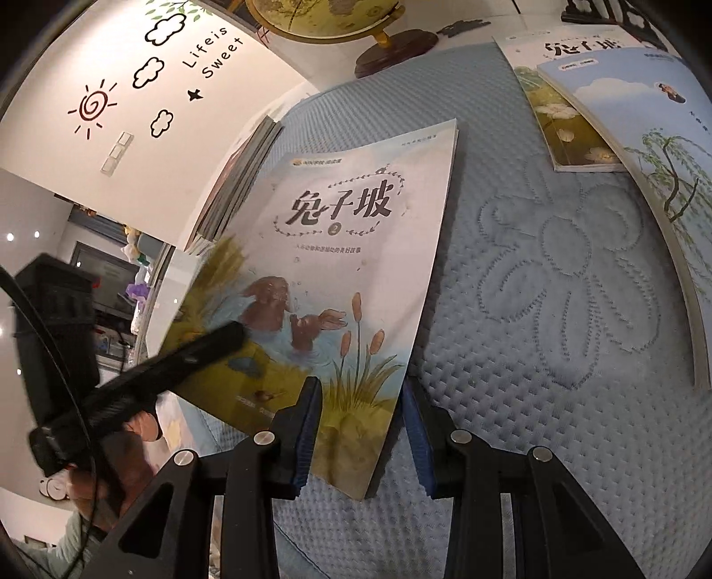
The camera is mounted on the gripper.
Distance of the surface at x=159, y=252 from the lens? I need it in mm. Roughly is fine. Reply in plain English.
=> 1425 millimeters from the camera.
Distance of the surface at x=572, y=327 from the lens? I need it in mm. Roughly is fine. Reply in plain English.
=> 85 millimeters from the camera.
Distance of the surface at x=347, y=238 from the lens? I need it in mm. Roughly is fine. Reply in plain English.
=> 171 millimeters from the camera.
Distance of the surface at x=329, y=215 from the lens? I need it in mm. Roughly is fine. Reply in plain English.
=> 187 millimeters from the camera.
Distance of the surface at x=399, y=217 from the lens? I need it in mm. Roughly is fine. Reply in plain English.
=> 152 millimeters from the camera.
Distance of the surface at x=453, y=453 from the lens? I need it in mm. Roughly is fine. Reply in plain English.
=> 72 millimeters from the camera.
